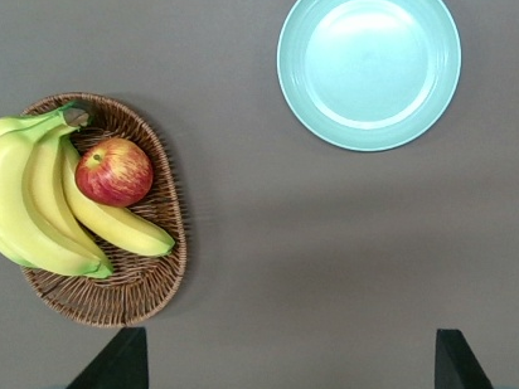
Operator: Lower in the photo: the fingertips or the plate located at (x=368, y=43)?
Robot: The fingertips.
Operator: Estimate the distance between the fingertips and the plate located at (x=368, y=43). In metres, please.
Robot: 0.427 m.
